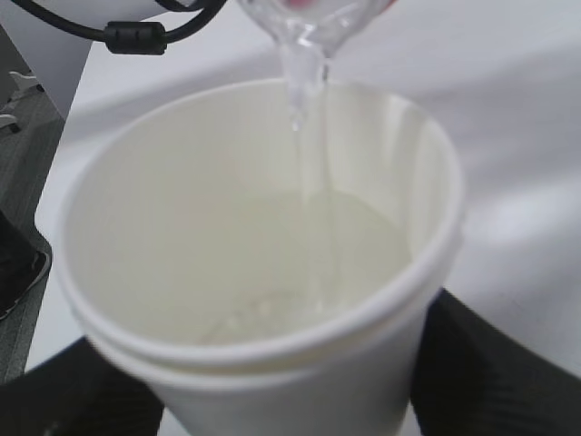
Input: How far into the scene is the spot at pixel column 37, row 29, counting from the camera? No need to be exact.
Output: The depth is 69 centimetres.
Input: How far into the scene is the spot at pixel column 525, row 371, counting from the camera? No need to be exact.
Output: The depth is 7 centimetres.
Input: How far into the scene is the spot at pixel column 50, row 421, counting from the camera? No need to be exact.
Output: The depth is 6 centimetres.
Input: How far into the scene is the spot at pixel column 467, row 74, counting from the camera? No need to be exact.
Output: The depth is 36 centimetres.
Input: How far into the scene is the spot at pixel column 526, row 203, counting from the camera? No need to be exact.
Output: The depth is 24 centimetres.
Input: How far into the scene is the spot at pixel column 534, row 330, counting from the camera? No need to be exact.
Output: The depth is 19 centimetres.
